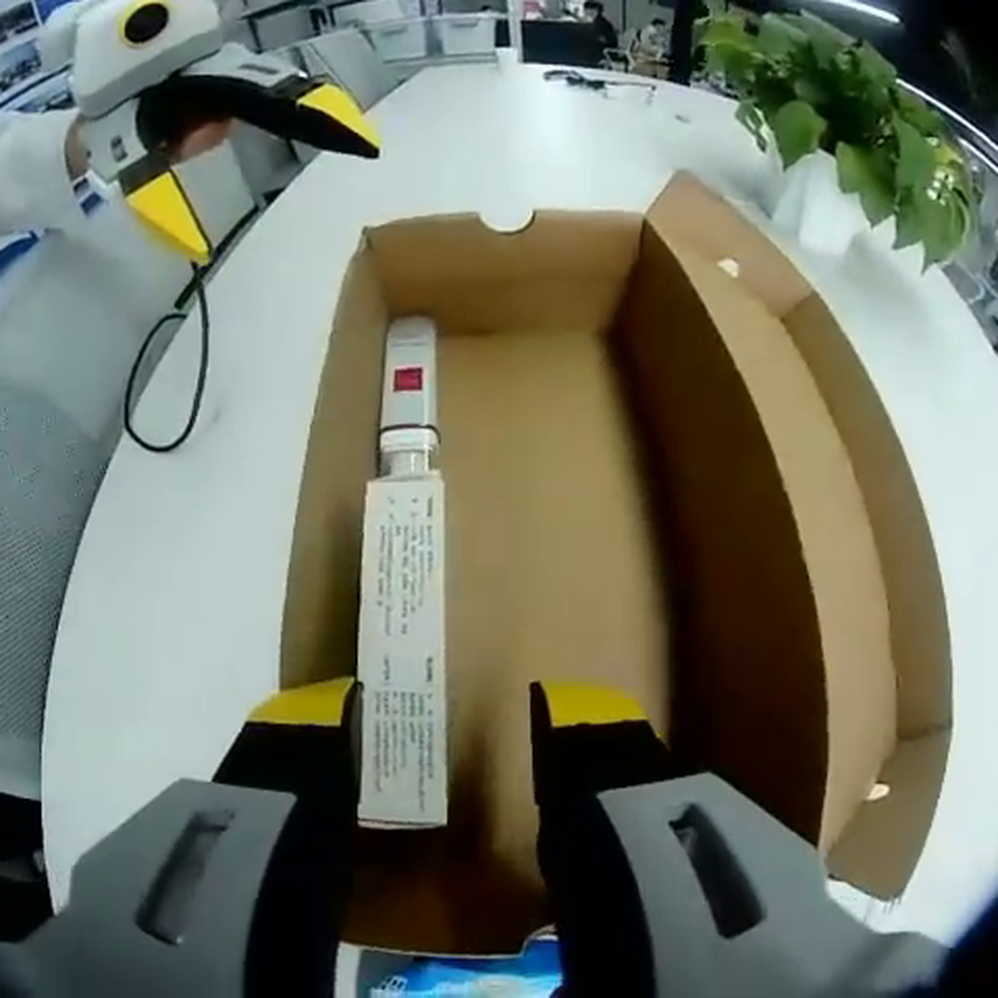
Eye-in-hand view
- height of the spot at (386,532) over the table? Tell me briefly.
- The spot at (386,532) is 6.4 cm above the table.
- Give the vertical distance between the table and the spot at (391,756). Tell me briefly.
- Relative to the table, the height of the spot at (391,756) is 6.4 cm.
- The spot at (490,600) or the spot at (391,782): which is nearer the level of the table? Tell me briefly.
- Of the spot at (490,600) and the spot at (391,782), the spot at (490,600) is lower.
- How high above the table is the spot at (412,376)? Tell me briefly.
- The spot at (412,376) is 3.2 cm above the table.
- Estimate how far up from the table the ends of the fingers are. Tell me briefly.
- To bring its tips level with the table, the hand must descend 5.7 cm.
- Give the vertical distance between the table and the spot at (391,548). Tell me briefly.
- Measured up from the table, the spot at (391,548) is at 6.4 cm.
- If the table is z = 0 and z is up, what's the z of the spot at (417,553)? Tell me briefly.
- Relative to the table, the height of the spot at (417,553) is 6.4 cm.
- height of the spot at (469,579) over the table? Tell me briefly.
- Relative to the table, the height of the spot at (469,579) is 0.0 cm.
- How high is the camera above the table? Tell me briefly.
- The camera is 19.6 cm above the table.
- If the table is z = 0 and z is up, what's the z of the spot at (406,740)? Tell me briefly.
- Measured up from the table, the spot at (406,740) is at 6.4 cm.
